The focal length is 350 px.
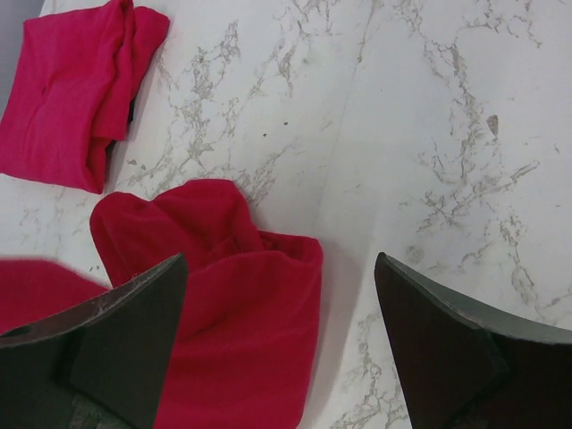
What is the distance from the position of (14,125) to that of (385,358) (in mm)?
537

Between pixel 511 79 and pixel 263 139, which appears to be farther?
pixel 263 139

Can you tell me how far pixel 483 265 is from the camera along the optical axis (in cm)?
22.7

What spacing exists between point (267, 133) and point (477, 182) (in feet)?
0.590

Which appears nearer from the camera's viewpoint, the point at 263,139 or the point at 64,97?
the point at 263,139

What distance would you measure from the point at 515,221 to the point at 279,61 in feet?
0.802

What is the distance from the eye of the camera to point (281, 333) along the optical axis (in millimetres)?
258

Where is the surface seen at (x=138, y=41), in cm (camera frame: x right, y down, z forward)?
(-16.8, -20.0, 39.7)

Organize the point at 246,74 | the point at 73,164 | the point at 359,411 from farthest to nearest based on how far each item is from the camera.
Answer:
the point at 73,164 > the point at 246,74 > the point at 359,411

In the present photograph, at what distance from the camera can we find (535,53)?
239mm

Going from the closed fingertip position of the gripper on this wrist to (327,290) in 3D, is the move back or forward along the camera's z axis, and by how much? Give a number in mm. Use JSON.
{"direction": "forward", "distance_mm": 120}

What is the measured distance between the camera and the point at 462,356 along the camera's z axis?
3.07 inches

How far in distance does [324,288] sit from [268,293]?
4.4 cm

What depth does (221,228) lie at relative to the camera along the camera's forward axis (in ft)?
1.006

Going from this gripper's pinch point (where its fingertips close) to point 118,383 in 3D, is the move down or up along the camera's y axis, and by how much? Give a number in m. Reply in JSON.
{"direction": "down", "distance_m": 0.023}

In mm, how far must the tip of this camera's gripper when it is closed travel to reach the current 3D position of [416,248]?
137

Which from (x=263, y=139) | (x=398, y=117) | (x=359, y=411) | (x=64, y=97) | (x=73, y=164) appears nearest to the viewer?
(x=359, y=411)

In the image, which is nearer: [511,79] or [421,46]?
[511,79]

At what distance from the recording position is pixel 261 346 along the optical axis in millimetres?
258

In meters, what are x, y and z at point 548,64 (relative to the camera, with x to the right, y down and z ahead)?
(0.179, -0.102, 0.234)

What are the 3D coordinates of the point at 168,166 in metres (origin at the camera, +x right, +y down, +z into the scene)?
(-0.124, -0.052, 0.374)

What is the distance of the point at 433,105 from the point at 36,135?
44.8cm

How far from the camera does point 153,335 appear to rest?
0.111 m

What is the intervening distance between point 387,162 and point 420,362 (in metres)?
0.191

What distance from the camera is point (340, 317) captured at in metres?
0.261

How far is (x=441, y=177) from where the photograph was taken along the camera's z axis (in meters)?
0.250

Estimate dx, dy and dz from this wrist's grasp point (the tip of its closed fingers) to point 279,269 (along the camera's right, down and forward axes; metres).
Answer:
(-0.002, 0.021, 0.120)
